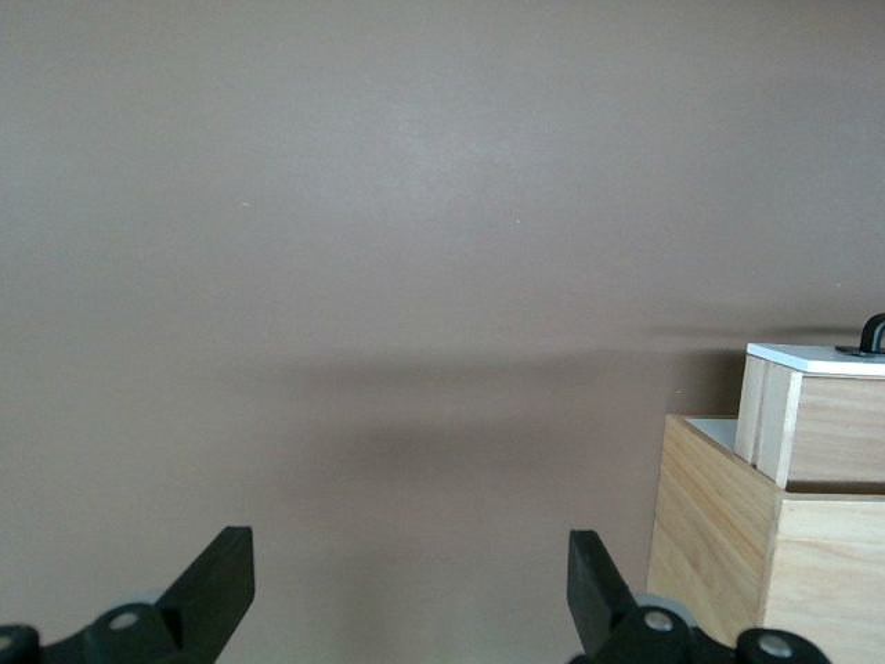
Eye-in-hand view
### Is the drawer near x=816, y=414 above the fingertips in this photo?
Yes.

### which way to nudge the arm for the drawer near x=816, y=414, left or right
Right.

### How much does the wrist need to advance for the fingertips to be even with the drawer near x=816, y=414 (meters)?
I'd say 0.267 m.

